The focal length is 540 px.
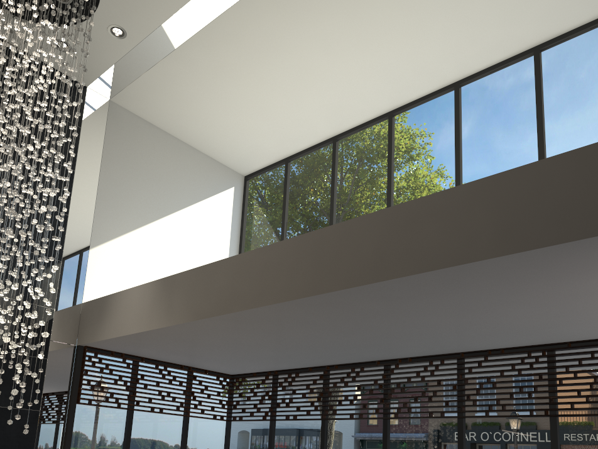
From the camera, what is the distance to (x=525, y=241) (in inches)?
116

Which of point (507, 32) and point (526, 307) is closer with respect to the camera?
point (526, 307)

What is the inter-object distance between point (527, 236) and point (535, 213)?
0.42ft

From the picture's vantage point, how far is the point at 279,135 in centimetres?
778

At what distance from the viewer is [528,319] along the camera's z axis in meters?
4.10

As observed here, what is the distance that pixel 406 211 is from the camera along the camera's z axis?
139 inches

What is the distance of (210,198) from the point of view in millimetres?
8133

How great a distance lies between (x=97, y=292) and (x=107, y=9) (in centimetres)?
292

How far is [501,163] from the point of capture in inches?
232

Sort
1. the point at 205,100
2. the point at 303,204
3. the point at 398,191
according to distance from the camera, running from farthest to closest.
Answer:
the point at 303,204
the point at 205,100
the point at 398,191

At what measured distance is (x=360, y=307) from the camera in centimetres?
403

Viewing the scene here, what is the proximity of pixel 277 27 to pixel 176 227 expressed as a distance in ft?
9.33

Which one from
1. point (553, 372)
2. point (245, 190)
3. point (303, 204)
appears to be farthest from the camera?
point (245, 190)

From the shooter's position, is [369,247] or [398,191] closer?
[369,247]

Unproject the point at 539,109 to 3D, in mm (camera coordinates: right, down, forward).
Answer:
(2403, -1107, 5814)

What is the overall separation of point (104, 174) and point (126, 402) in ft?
9.14

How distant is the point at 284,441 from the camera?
254 inches

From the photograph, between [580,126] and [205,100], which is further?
[205,100]

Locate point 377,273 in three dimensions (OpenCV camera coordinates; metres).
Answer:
(0.51, 0.31, 3.52)

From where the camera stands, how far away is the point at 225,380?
729 cm

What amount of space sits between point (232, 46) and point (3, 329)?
150 inches

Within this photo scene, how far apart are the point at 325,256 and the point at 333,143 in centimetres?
402

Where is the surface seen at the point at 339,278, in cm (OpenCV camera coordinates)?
(28, 36, 372)
